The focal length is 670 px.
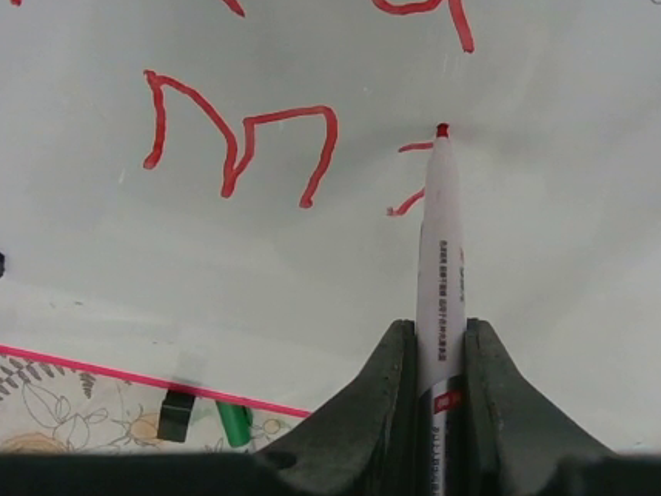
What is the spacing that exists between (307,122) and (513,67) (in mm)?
58

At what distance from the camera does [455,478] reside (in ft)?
0.327

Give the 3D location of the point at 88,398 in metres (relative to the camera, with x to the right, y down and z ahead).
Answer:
(-0.114, 0.072, 0.342)

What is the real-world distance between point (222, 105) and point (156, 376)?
0.169 metres

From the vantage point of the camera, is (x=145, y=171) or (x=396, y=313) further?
(x=396, y=313)

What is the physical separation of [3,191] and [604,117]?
18.6 cm

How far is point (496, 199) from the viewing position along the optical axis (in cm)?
19.3

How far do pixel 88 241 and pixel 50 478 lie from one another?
220mm

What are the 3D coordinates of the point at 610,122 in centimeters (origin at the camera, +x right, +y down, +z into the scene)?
(7.3, -3.3, 16.5)

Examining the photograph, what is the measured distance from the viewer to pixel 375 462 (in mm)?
73

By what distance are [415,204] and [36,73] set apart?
0.108 meters

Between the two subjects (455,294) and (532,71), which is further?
(532,71)

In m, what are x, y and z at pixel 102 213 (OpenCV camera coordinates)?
(-0.072, -0.011, 0.231)

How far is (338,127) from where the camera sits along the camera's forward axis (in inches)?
7.25

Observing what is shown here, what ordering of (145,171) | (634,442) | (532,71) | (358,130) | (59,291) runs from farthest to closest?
1. (634,442)
2. (59,291)
3. (145,171)
4. (358,130)
5. (532,71)

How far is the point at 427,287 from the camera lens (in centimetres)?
12.8

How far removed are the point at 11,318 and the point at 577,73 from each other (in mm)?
243

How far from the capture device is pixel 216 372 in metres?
0.306

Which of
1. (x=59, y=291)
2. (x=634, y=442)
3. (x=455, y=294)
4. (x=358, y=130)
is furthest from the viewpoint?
(x=634, y=442)

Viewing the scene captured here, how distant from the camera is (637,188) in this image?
18.0 centimetres

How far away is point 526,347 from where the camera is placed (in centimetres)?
25.1

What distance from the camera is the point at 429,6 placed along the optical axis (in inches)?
5.95

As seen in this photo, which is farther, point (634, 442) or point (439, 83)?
point (634, 442)
